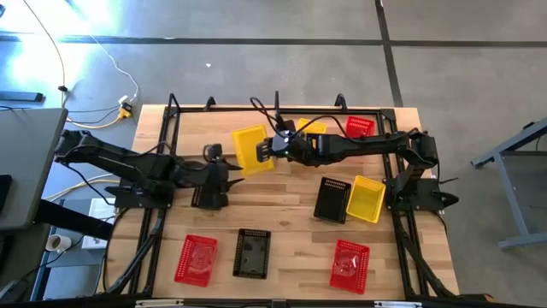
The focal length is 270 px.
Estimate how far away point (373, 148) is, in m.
0.673
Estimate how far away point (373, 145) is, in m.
0.676
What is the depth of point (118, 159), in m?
0.694
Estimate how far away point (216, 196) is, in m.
0.787
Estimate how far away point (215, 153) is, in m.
0.800
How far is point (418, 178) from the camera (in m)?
0.824
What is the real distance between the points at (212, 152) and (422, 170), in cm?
60.7
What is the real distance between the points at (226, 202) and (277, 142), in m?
0.231
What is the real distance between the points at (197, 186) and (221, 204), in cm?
8.8
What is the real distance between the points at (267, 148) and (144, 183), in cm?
42.4
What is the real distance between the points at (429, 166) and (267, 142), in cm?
42.9
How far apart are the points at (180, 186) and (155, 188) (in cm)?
23.8
